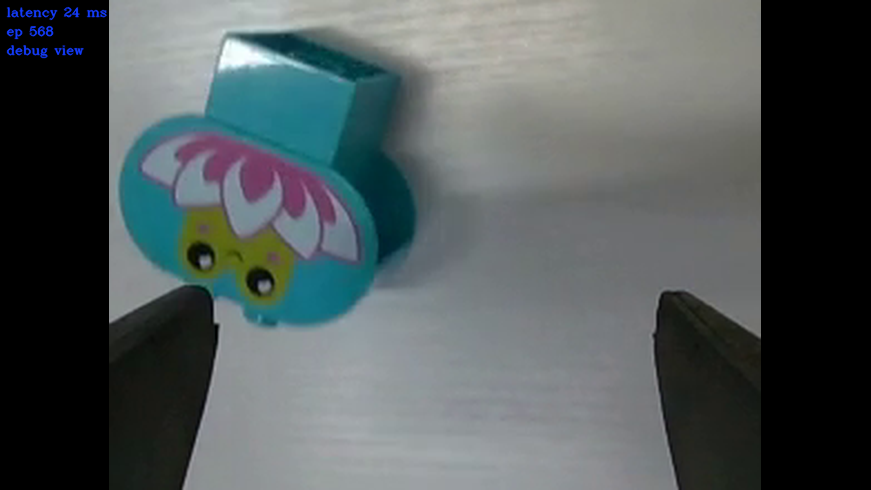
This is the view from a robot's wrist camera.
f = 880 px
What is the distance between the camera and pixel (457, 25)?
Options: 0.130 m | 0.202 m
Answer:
0.202 m
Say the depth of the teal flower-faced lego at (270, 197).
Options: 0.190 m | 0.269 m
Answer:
0.190 m
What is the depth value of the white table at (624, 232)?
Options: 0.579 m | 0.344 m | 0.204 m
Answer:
0.204 m
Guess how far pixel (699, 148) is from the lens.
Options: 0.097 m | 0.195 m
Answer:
0.195 m
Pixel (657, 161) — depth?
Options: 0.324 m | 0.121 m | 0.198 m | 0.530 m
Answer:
0.198 m
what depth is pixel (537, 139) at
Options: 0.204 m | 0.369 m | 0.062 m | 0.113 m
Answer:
0.204 m
